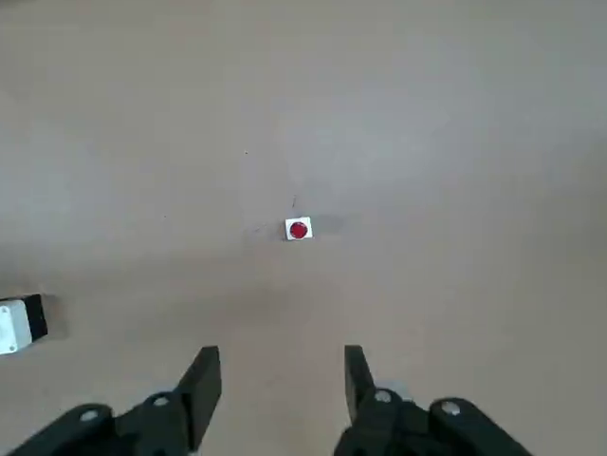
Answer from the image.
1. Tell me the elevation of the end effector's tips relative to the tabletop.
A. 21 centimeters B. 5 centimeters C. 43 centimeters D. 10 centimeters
C.
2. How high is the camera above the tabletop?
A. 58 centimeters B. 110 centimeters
A.
